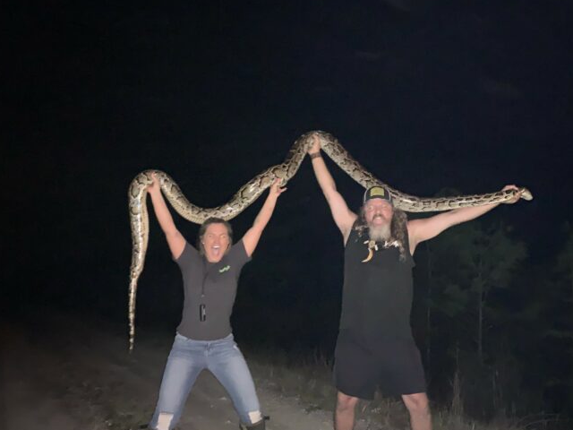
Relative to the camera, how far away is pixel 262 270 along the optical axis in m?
31.3

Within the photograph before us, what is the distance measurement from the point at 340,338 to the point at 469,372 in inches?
840

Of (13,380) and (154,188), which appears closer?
(154,188)

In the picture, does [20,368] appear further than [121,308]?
No

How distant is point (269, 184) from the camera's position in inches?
215

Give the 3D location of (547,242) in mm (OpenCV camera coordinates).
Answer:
(21819, 2284, 37794)

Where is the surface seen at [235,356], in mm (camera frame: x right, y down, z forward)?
(-426, 1195, 3847)

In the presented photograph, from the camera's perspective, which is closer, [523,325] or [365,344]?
[365,344]

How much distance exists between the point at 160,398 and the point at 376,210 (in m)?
2.42

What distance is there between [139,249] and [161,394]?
6.41 ft

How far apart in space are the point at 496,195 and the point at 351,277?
199 centimetres

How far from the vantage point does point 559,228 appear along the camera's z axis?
24.5 meters

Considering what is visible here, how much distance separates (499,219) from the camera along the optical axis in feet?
75.6

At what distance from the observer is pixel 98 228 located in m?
36.4

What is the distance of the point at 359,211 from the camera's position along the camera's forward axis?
4.34m

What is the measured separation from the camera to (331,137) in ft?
19.4

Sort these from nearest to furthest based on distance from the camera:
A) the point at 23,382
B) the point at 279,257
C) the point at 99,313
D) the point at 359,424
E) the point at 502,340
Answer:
1. the point at 359,424
2. the point at 23,382
3. the point at 99,313
4. the point at 502,340
5. the point at 279,257

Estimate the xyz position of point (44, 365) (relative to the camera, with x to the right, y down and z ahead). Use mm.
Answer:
(-4603, 2851, 8726)

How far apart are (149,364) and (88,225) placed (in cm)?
3109

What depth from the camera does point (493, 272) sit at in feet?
74.1

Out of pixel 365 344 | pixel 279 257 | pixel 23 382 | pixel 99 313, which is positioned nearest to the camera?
pixel 365 344

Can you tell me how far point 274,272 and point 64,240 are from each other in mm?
17424

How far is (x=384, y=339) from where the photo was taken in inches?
152
